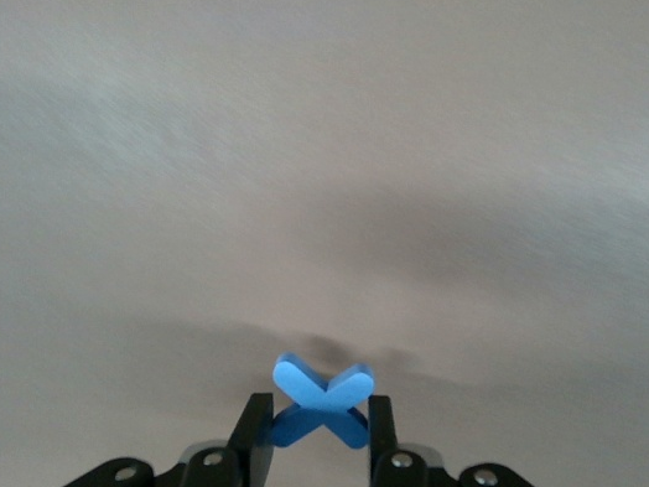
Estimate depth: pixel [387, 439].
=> around 129 mm
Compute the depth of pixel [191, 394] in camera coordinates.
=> around 188 mm
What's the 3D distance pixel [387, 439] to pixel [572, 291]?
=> around 96 mm
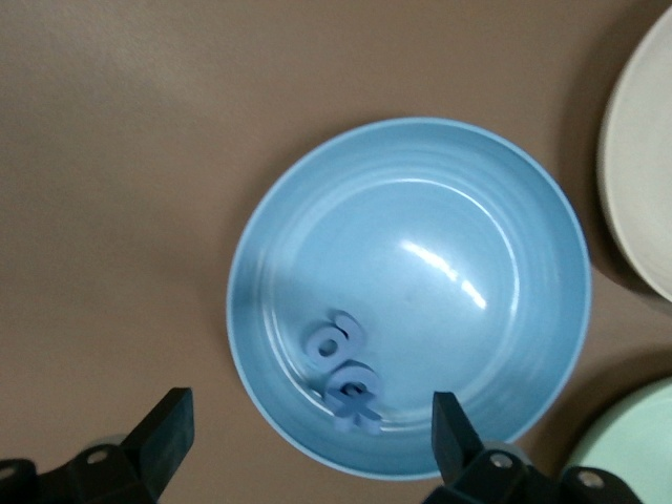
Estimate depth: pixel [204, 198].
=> around 220 mm
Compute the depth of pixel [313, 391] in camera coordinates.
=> around 234 mm
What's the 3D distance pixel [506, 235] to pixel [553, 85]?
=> around 91 mm
